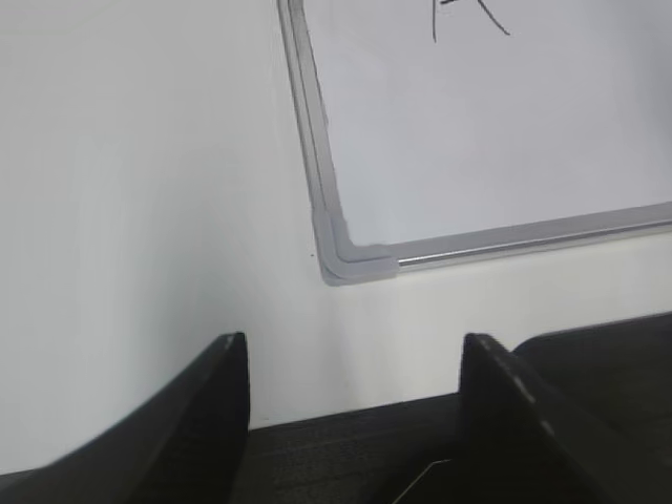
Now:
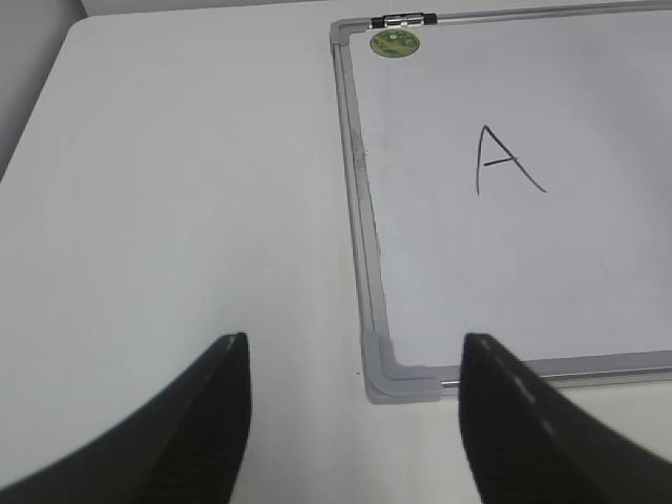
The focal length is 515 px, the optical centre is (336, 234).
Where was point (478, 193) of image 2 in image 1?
[434, 40]
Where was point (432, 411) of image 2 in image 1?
[390, 287]
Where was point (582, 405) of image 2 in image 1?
[537, 269]
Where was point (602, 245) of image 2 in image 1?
[566, 94]
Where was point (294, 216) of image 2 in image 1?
[225, 82]
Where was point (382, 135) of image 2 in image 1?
out of view
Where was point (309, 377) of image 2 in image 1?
[260, 266]
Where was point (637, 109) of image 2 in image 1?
out of view
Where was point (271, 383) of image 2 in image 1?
[221, 276]
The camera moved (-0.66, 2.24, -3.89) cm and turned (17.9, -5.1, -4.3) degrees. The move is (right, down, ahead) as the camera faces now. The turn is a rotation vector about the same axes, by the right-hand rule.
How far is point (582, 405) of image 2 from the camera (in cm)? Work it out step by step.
Match in image 1: (537, 269)
Lens distortion: small
Corrected for the turn = (537, 269) rotated by (-17.9, 5.1, 4.3) degrees = (601, 465)
Parallax in y = 465 - 405 = 60 px
Pixels from centre = 465 - 234 = 231 px
Depth = (focal length * move down - pixels from centre * move ahead) / parallax = (515 * 2.24 - 231 * (-3.89)) / 60 = (1153.6 - (-898.59)) / 60 = 2052.19 / 60 = 34.2 cm
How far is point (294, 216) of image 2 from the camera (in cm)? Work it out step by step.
Match in image 1: (225, 82)
Lens distortion: small
Corrected for the turn = (225, 82) rotated by (-17.9, 5.1, 4.3) degrees = (281, 242)
Parallax in y = 242 - 216 = 26 px
Pixels from centre = 242 - 234 = 8 px
Depth = (focal length * move down - pixels from centre * move ahead) / parallax = (515 * 2.24 - 8 * (-3.89)) / 26 = (1153.6 - (-31.12)) / 26 = 1184.72 / 26 = 45.6 cm
